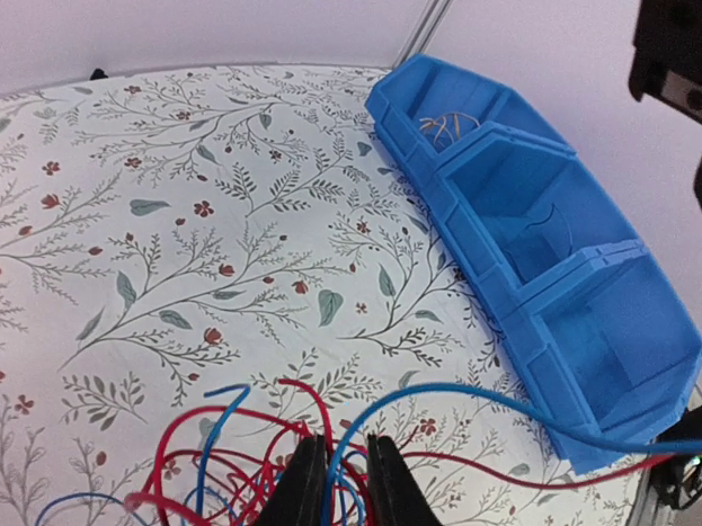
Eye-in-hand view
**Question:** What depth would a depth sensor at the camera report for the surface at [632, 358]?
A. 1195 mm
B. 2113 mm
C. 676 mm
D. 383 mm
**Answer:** D.

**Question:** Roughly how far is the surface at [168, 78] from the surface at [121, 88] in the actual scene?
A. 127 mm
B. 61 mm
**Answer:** B.

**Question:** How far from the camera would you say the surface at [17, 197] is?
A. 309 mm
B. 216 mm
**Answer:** B.

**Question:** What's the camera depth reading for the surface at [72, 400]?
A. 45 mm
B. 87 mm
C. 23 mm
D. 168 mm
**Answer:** D.

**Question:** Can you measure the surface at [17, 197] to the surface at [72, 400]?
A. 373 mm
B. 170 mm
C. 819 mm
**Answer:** B.

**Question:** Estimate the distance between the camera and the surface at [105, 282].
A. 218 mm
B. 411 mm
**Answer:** A.

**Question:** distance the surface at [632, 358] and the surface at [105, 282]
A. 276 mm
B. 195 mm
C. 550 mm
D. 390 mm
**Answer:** C.

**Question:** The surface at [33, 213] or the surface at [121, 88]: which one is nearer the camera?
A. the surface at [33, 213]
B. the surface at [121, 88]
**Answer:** A.

